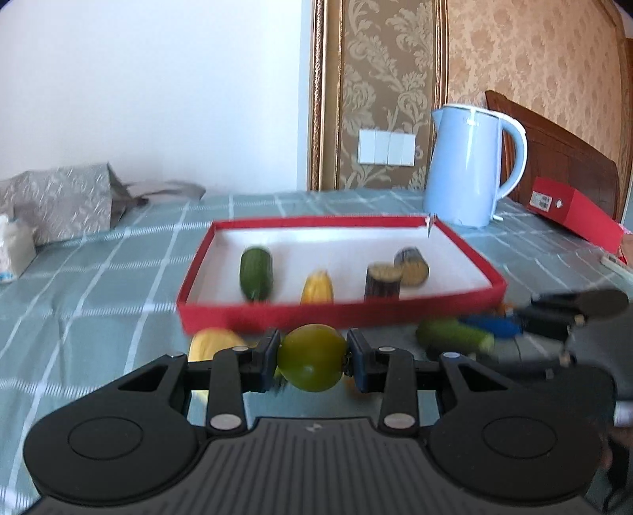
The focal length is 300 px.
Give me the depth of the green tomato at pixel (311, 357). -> It's 12.5 centimeters away.
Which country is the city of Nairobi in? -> Nairobi is in Kenya.
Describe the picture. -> A black two-fingered gripper holds a round green object above a checked cloth, with a red-rimmed tray of small items and a light blue pitcher-like kettle behind it.
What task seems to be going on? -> The gripper seems to be picking up a green tomato-like item, perhaps to put it in the tray.
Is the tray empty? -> No, it has several items in it.
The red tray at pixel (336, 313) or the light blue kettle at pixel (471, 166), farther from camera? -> The light blue kettle, it's more distant.
